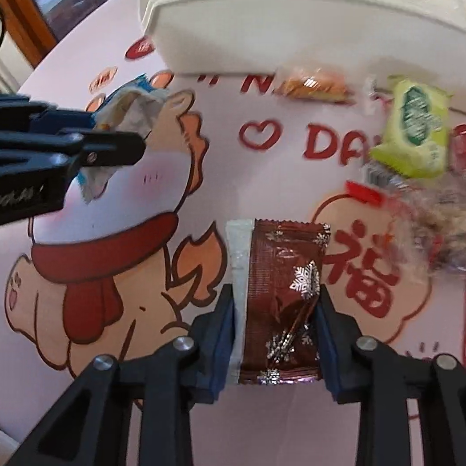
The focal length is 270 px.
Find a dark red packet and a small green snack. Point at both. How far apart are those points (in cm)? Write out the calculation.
Dark red packet: at (286, 251), depth: about 10.9 cm
Small green snack: at (414, 144), depth: about 13.1 cm
Difference across the image: about 9.1 cm
Depth difference = 13.1 - 10.9 = 2.2 cm
Straight-line distance = sqrt(difference across the image^2 + depth difference^2) = sqrt(9.1^2 + 2.2^2) = 9.4 cm
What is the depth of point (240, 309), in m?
0.103
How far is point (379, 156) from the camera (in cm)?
14.3
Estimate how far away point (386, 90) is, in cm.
18.3
